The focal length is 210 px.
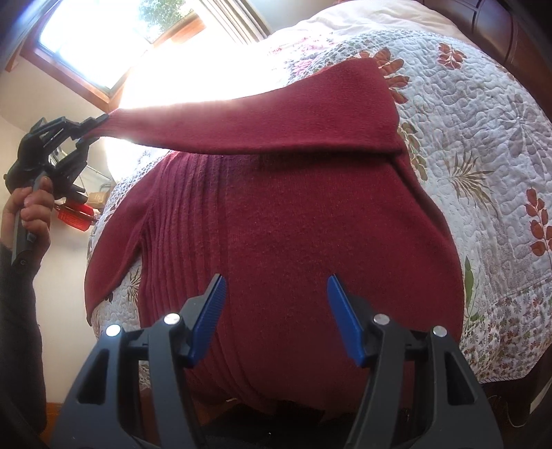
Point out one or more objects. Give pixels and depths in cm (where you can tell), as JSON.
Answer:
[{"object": "quilt", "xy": [475, 145]}, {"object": "red sweater", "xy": [296, 221], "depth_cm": 20.0}]

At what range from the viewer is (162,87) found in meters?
1.421

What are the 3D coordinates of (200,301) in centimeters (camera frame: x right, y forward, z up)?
(-3.7, 9.3, -3.6)

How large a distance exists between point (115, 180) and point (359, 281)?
2.843 metres

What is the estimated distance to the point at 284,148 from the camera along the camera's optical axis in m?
0.210

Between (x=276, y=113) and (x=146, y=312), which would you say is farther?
(x=146, y=312)

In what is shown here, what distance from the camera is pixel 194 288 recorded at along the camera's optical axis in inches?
8.76

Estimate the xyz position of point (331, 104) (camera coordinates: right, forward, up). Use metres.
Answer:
(0.065, 0.221, 0.148)

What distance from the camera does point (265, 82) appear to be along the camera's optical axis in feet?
2.232

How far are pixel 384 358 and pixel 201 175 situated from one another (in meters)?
0.281

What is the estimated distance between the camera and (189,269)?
232 mm

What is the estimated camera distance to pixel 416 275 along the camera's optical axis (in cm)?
15.9

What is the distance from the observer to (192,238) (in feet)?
0.795

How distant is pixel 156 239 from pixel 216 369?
0.708 feet

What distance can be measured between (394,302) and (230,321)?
0.159 meters

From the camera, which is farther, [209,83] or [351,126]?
[209,83]

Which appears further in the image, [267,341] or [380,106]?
[380,106]

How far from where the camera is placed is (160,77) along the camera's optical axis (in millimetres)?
1331
